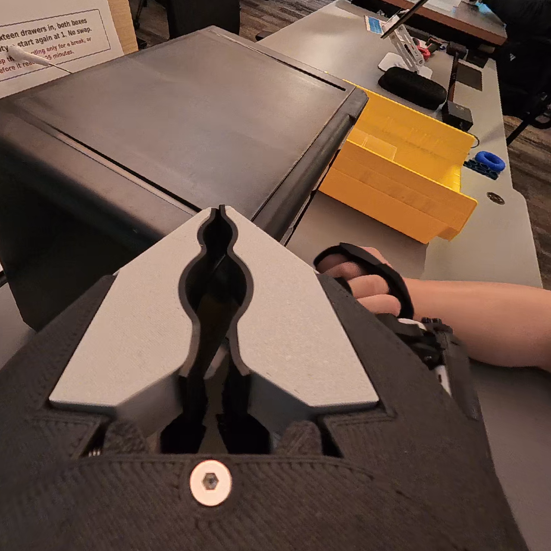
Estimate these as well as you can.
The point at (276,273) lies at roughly 9.8 cm from the camera.
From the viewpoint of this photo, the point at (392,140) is 66.1 cm away.
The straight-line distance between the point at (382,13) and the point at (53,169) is 202.5 cm.
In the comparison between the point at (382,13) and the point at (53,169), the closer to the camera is the point at (53,169).
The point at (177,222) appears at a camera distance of 14.1 cm.
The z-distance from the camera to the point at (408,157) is 67.1 cm.
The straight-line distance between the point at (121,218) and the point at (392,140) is 63.6 cm.
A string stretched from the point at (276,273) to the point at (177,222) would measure 6.4 cm.
